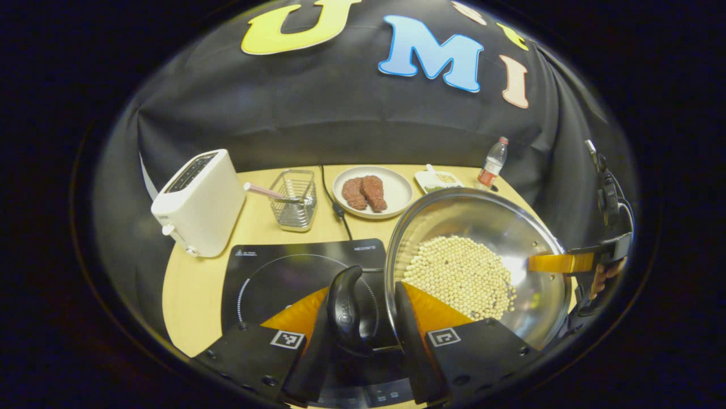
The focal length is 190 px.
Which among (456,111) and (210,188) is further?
(456,111)

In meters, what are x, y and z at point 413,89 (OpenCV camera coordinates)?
(0.140, -0.366, 0.386)

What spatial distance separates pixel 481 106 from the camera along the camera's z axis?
1.360 feet

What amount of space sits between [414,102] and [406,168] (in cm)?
24.3

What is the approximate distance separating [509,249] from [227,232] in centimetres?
52.9

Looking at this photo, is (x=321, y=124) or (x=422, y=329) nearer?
(x=422, y=329)

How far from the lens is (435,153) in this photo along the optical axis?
554 mm

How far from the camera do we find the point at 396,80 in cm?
36.5

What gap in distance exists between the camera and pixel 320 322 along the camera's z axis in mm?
87

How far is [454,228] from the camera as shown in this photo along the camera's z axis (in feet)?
0.77

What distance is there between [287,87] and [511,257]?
2.095 feet

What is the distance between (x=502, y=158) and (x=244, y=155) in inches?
31.69

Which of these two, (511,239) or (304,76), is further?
(304,76)

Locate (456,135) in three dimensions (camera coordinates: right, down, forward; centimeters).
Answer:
(31.2, -26.9, 50.1)

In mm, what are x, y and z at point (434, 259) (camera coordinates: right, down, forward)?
(90, 76, 207)

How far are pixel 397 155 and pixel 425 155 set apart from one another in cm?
9.7

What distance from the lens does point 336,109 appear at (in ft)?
1.39

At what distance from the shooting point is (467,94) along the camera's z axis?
0.39 metres

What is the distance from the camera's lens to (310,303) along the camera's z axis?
11.1cm

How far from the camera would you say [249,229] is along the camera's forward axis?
1.131 feet

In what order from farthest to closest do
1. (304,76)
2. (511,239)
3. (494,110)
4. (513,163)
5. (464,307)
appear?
(513,163)
(494,110)
(304,76)
(511,239)
(464,307)

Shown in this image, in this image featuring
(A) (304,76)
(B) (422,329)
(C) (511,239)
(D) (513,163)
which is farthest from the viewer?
(D) (513,163)

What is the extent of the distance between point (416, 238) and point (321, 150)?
0.43 meters
